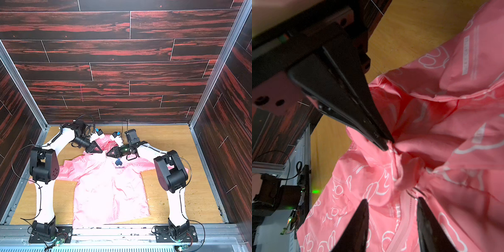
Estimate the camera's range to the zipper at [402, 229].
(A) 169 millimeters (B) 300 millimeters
(A) 169 millimeters
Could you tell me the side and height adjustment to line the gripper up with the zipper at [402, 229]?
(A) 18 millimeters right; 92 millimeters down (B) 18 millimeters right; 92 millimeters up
(A) 18 millimeters right; 92 millimeters down
